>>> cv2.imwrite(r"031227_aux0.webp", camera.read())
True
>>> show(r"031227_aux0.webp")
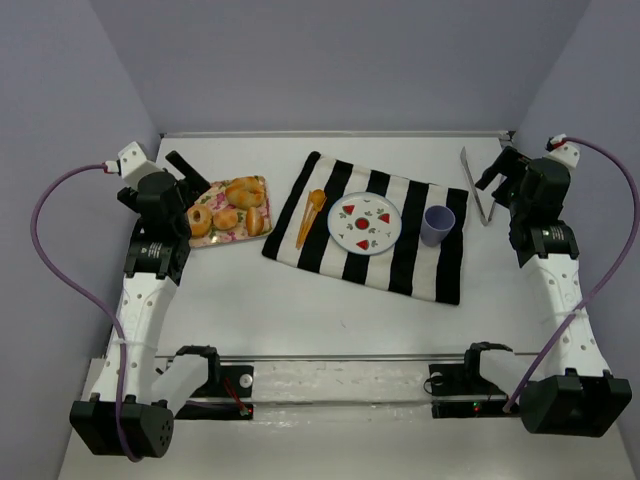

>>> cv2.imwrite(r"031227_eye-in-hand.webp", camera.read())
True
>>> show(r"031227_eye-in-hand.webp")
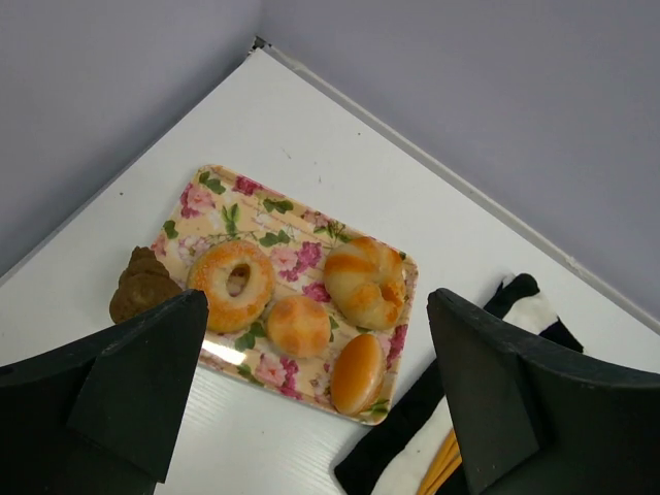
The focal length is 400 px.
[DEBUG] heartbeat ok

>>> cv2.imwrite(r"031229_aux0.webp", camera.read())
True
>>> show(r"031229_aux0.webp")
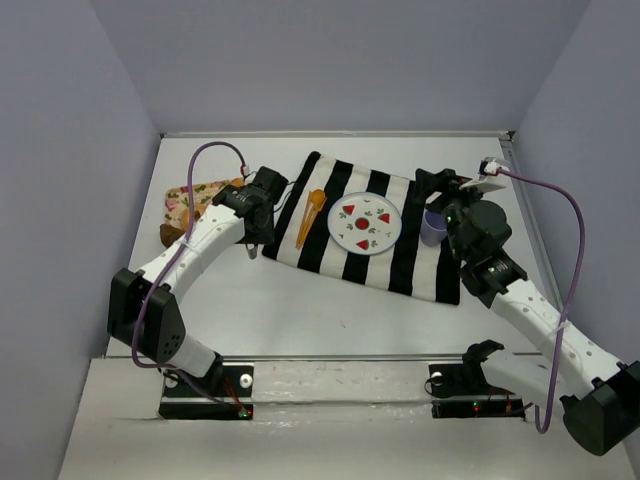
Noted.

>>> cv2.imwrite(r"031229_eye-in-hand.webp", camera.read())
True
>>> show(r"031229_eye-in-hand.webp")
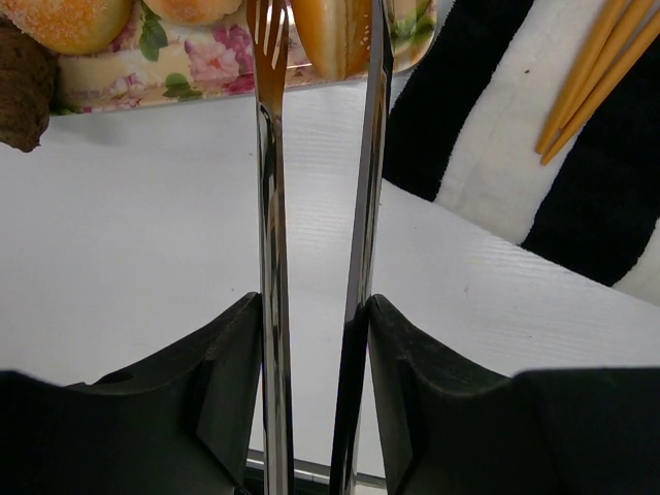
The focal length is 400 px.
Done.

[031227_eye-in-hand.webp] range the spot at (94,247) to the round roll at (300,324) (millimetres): 218
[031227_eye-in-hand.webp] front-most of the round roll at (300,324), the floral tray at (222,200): round roll
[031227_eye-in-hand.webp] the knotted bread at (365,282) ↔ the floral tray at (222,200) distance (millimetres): 188
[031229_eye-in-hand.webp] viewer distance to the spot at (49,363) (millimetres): 375
